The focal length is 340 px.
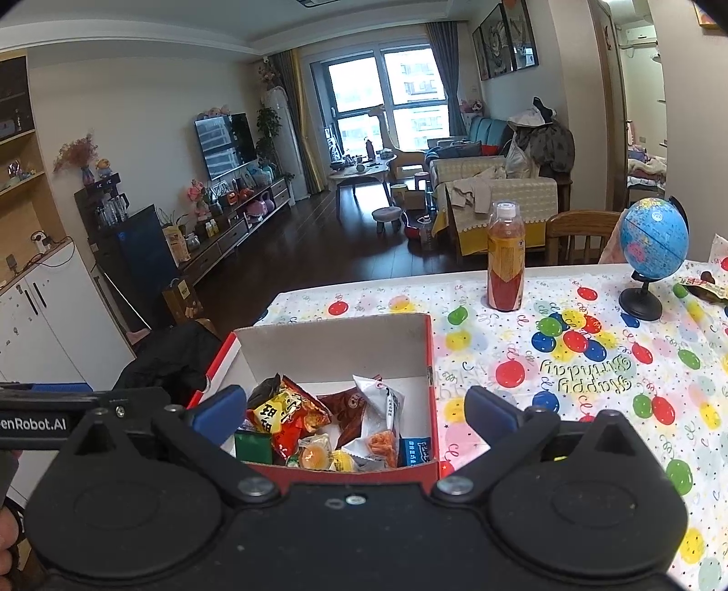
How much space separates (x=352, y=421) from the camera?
1.262ft

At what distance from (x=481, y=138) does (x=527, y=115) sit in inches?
62.06

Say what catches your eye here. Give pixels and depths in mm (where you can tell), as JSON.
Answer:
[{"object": "snack packets", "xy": [324, 419], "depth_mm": 402}, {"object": "wooden chair", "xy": [578, 236]}, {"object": "small blue globe", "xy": [655, 245]}]

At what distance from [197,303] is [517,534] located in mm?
2565

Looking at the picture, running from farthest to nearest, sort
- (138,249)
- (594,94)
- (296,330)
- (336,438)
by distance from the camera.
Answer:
(138,249) > (594,94) > (296,330) > (336,438)

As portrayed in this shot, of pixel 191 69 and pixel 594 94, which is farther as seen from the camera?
pixel 191 69

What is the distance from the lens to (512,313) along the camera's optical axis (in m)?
0.55

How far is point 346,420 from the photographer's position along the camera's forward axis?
40.6 centimetres

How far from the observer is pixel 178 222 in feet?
8.77

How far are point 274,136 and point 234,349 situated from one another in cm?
442.6

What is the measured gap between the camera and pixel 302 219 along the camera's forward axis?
385.8 cm

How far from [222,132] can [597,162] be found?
12.015 ft

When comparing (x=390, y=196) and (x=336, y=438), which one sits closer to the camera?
(x=336, y=438)

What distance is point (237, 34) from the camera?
3.05 meters

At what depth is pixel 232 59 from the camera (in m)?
3.28

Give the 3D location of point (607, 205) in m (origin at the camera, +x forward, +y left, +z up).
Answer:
(1.765, -1.702, 0.716)

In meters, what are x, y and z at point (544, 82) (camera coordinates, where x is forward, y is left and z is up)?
(1.678, -1.289, 1.575)

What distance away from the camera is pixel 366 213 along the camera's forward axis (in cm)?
354.3
